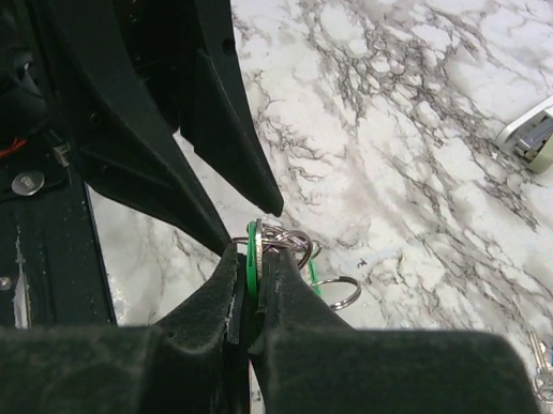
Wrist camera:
Prompt: camera to the surface at (347,238) distance pls
Response: approximately 38.3 cm

Prompt: Depth estimate for the surface at (535,331), please.
Response: approximately 33.7 cm

Prompt: Between the surface at (157,122) and the surface at (510,334), which is nearer the lens?
Response: the surface at (157,122)

Prompt: From the camera's point of view, is the surface at (222,348) or the surface at (116,74) farther away?
Response: the surface at (116,74)

Prompt: Let me know the depth of the surface at (384,195).
Response: approximately 40.7 cm

